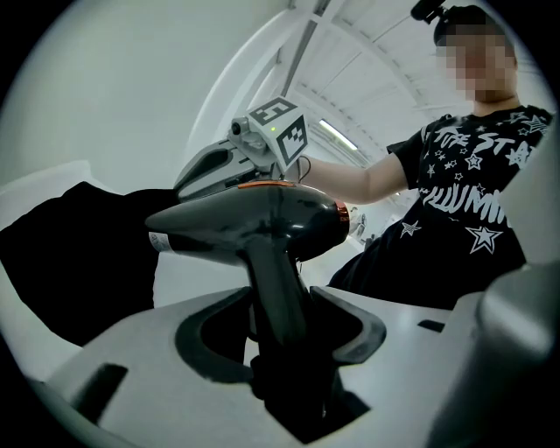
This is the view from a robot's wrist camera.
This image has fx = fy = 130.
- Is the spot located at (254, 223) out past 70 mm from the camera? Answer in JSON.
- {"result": true}
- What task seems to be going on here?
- A person seems to be using grippers to handle a hair dryer.
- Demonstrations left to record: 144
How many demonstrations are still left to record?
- There are 144 demonstrations left to record.
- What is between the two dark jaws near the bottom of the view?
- The hair dryer's handle
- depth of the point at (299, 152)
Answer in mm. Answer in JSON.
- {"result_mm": 178}
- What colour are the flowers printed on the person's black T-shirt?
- The T-shirt has no flowers on it; it is printed with white stars and lettering.
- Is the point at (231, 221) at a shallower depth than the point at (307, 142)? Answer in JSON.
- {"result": true}
